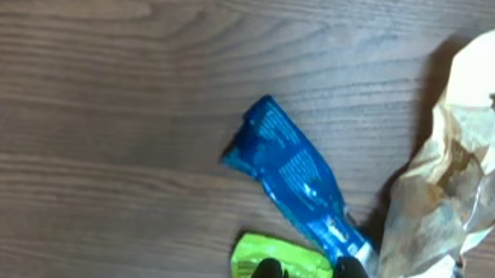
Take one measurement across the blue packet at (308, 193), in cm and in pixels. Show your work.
True size ≈ 4.6 cm
Opposite edges: (284, 214), (331, 174)
Apparent size = √((331 - 284)² + (214 - 174)²) = 62 px
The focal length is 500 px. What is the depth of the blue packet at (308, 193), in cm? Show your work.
Depth = focal length × true size / apparent size = 500 × 4.6 / 62 = 37.1 cm
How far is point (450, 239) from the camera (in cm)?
32.9
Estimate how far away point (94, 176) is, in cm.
37.6
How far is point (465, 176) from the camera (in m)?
0.347
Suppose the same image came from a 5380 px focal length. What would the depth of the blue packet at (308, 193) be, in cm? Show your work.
Depth = focal length × true size / apparent size = 5380 × 4.6 / 62 = 399.2 cm
